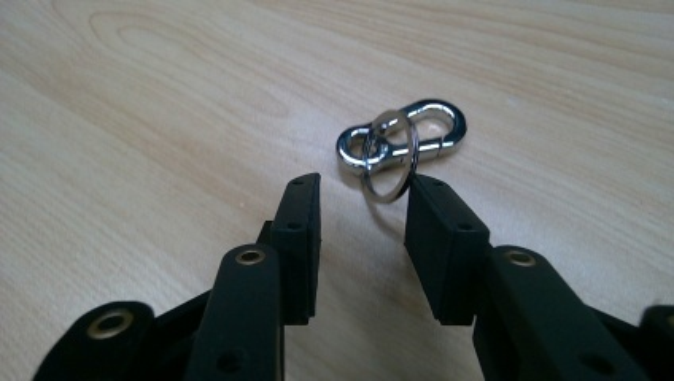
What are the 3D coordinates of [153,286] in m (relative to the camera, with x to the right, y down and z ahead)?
(-0.059, 0.031, 0.112)

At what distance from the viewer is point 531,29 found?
148 mm

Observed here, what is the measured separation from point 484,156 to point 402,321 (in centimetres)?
6.5

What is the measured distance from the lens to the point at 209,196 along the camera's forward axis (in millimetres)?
125

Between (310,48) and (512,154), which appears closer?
(512,154)

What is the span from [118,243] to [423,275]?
4.06 inches

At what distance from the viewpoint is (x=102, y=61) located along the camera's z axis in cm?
16.0

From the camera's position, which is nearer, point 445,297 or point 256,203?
point 445,297

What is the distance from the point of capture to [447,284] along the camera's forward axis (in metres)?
0.075

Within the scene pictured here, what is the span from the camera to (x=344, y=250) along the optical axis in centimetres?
11.3

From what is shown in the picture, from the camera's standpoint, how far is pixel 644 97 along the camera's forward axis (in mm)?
129

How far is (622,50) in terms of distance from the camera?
13.9cm

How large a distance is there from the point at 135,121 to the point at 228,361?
127 millimetres

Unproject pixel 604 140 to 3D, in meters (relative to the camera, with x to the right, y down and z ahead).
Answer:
(0.096, -0.018, 0.123)

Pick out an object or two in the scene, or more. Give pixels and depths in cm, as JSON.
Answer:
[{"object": "key clip", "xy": [402, 146], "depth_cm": 10.7}]

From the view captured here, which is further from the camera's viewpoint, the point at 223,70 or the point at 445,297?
the point at 223,70

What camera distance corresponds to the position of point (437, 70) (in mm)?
142

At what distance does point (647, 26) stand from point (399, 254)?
0.146m
